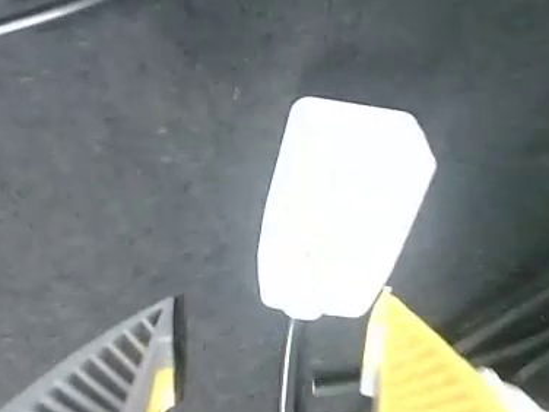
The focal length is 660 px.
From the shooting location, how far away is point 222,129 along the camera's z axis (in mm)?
155

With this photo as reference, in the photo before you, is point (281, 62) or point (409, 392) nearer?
point (409, 392)

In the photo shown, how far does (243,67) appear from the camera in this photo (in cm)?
14.9

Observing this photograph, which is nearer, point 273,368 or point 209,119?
point 209,119

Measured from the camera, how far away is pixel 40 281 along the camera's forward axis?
0.170 m

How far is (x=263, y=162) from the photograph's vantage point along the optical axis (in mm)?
160

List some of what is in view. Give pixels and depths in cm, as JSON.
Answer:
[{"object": "white outlet socket", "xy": [345, 205], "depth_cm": 14.0}]

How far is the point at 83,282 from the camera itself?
0.171 metres

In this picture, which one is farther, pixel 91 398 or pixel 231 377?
pixel 231 377

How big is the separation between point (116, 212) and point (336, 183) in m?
0.057

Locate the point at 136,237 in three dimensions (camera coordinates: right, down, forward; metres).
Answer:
(-0.035, 0.008, 0.166)

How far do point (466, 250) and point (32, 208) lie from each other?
0.111 m

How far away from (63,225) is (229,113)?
0.167 feet

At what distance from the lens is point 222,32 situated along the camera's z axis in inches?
5.72

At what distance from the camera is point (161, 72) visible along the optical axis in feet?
0.484

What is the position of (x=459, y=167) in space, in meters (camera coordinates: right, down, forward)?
(0.045, -0.009, 0.166)

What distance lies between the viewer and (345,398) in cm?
19.8

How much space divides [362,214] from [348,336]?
59 millimetres
